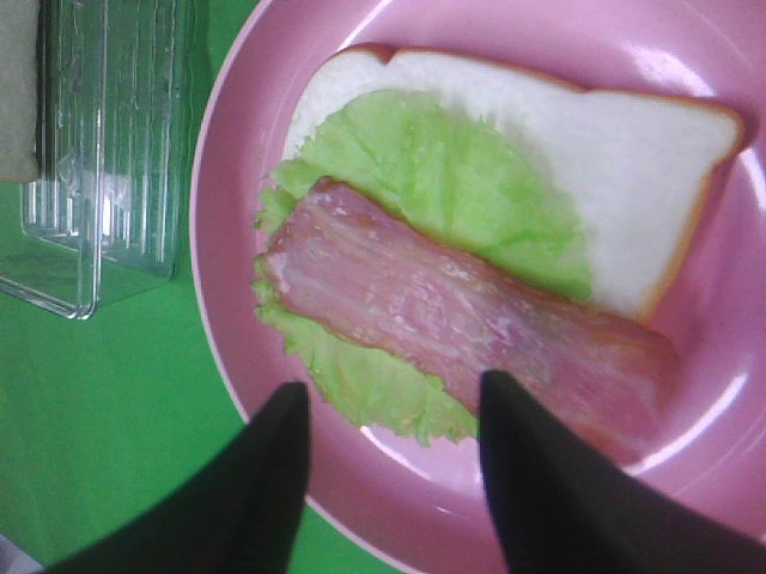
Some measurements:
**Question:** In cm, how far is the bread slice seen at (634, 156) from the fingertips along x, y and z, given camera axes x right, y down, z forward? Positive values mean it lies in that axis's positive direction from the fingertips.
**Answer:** 6.3, -5.9, 3.1

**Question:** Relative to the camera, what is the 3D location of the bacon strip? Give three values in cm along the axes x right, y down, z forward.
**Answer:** -1.1, 0.0, 19.4

